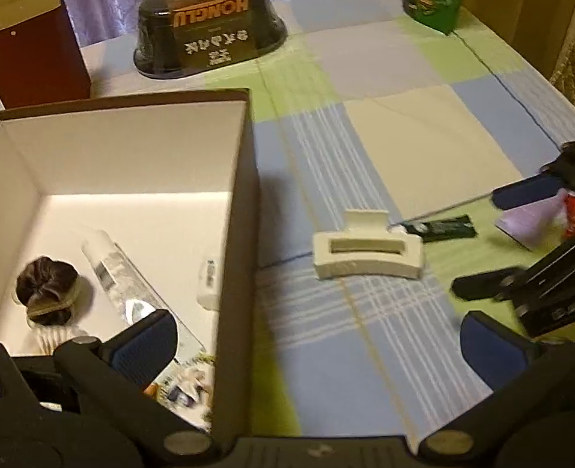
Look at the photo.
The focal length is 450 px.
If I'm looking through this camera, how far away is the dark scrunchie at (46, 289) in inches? 12.6 in from the camera.
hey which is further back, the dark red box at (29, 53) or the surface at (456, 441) Farther: the dark red box at (29, 53)
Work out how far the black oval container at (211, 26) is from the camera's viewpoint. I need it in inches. Approximately 20.0 in.
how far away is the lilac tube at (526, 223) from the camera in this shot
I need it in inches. The lilac tube at (526, 223) sits about 14.5 in away.
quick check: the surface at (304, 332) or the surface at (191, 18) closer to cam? The surface at (304, 332) is nearer.
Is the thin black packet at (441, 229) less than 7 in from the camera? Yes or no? No.
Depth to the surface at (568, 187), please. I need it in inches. Estimated at 10.2 in.
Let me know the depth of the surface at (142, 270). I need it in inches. 14.7 in from the camera.
